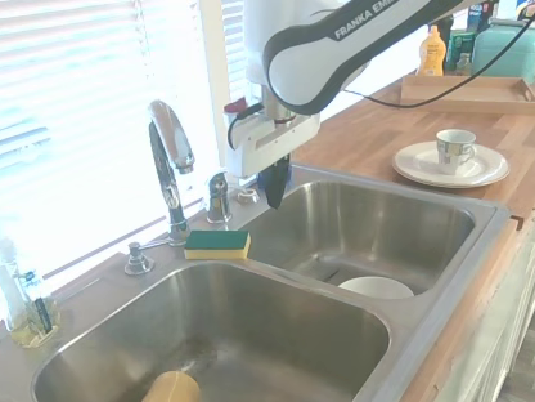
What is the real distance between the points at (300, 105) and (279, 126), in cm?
16.7
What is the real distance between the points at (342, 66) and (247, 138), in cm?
19.4
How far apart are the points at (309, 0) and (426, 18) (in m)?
0.19
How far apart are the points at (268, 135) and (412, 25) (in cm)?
28.5
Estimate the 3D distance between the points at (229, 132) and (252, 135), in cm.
3.4
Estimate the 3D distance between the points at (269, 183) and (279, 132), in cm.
9.5
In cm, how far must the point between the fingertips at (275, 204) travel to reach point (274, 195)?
3.0
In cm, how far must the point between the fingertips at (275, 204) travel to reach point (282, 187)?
3.7
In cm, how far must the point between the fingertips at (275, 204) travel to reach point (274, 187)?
4.7
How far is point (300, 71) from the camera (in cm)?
56.3
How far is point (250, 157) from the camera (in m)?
0.72
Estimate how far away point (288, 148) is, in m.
0.79
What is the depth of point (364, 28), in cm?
52.7
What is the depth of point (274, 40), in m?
0.57
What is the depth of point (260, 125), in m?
0.71
